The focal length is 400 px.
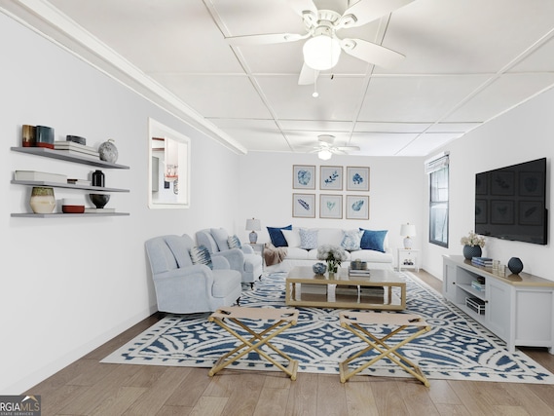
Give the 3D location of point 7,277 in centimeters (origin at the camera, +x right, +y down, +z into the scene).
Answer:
(-175, 45, 264)

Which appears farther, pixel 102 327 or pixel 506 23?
pixel 102 327

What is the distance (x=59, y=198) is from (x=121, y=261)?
1119 millimetres

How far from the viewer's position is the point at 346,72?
365 cm

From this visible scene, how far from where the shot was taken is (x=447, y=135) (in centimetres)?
634

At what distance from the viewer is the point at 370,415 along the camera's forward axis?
2.50 metres

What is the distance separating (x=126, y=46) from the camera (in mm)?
3262

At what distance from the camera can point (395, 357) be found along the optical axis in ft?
11.3

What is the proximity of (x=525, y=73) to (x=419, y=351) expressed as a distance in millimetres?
2714

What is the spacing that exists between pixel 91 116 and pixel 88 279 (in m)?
1.43

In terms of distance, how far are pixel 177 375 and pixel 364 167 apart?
6.73 m

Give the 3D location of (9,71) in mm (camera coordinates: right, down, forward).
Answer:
(-1752, -893, 2653)

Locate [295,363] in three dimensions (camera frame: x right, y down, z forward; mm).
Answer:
(153, 1276, 3235)

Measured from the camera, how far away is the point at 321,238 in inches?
325

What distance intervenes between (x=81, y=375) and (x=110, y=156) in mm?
1833

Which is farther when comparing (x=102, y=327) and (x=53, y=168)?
(x=102, y=327)

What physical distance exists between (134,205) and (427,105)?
3.54 m

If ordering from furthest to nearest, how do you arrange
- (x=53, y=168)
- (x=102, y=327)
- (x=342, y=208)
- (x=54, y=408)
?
(x=342, y=208)
(x=102, y=327)
(x=53, y=168)
(x=54, y=408)

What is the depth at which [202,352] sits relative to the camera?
3.57 meters

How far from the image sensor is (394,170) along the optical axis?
28.8 feet

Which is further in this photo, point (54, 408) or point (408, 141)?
point (408, 141)

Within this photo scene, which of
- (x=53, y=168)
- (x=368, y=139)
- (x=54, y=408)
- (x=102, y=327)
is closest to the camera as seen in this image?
(x=54, y=408)

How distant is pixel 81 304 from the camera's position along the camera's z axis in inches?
135
